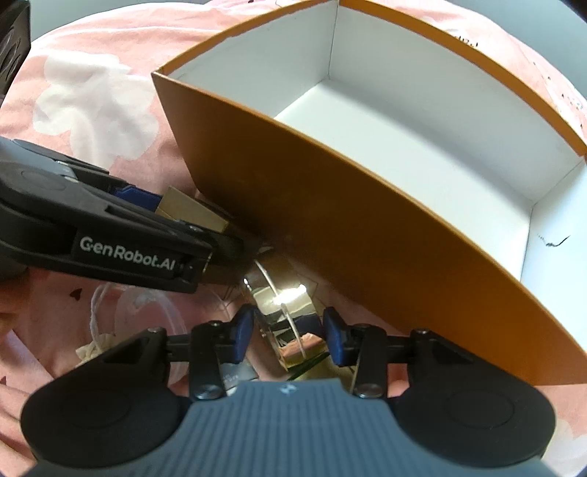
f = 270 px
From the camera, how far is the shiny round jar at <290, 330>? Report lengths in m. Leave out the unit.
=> 0.126
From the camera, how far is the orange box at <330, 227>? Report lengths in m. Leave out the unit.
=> 0.119
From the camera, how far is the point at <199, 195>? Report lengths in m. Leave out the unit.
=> 0.198
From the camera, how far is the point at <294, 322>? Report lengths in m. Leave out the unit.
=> 0.127
